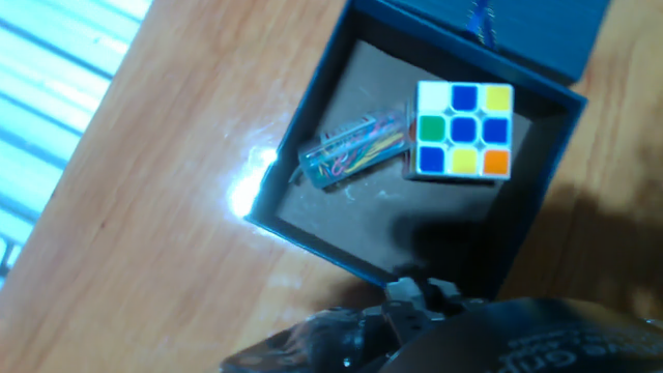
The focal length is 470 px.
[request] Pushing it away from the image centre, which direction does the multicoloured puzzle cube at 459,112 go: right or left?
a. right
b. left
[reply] a
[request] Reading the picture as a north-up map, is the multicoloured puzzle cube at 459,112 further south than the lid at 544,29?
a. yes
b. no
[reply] a
